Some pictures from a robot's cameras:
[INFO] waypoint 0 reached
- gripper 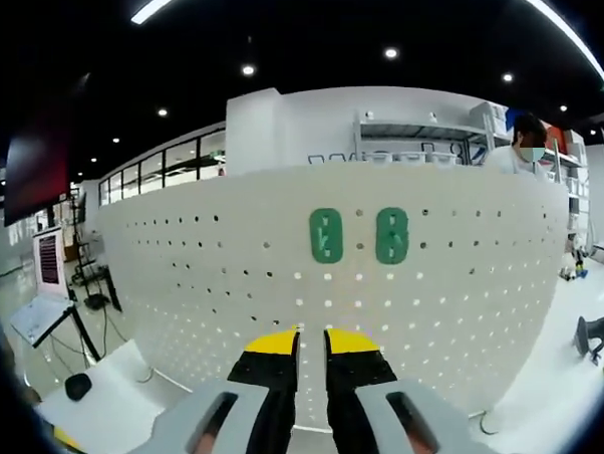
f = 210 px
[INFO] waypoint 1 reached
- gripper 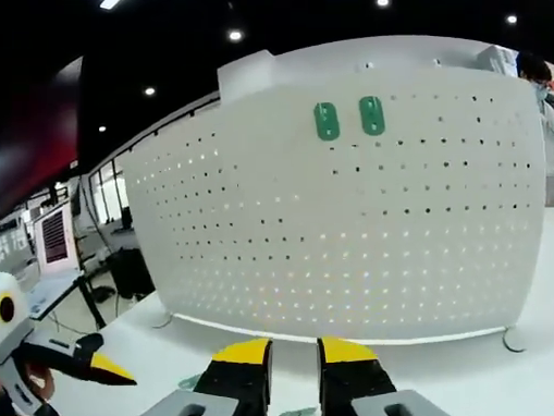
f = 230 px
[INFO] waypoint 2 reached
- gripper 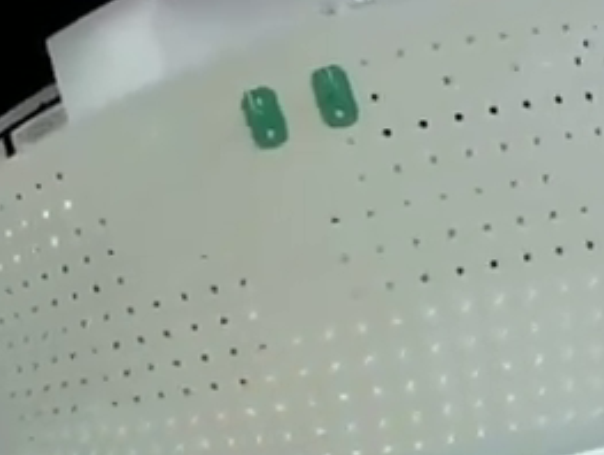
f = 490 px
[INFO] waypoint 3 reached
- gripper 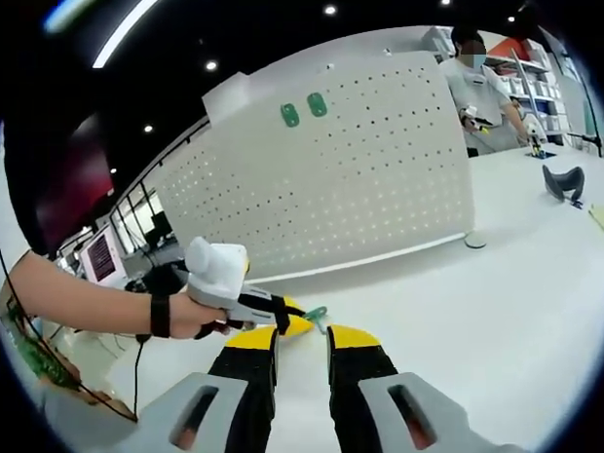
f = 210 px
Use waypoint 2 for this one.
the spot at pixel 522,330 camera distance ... 33 centimetres
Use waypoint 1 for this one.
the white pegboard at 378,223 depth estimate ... 25 centimetres
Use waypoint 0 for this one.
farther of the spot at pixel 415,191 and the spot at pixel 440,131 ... the spot at pixel 440,131
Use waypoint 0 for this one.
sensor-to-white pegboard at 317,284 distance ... 17 centimetres
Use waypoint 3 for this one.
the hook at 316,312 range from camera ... 30 centimetres
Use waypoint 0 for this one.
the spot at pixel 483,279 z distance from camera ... 13 centimetres
